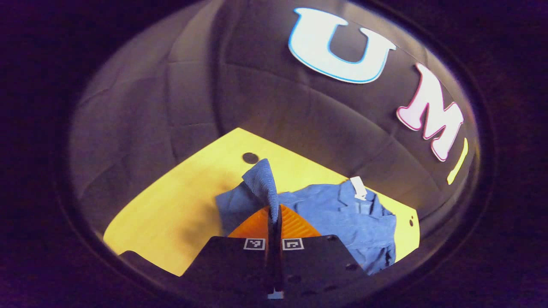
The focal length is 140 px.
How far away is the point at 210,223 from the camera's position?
247 mm

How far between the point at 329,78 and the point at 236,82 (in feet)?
1.04

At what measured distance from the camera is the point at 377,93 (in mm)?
291

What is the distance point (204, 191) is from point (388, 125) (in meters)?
0.61

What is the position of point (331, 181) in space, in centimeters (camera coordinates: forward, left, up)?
(47.4, -21.4, -10.6)

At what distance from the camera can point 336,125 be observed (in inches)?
16.15

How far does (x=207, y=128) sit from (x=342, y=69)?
622mm

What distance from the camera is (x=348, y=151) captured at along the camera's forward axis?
45.2 centimetres

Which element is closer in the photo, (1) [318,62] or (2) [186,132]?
(1) [318,62]

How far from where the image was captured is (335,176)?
1.667 feet

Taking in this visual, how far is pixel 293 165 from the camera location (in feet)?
1.60

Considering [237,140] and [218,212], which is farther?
[237,140]

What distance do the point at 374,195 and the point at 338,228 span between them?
0.30m

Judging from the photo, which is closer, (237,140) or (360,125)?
(360,125)

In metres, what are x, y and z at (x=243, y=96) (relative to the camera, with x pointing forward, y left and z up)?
(0.446, 0.112, 0.251)

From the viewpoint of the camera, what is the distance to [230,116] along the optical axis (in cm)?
52.7

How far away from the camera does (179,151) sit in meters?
0.60
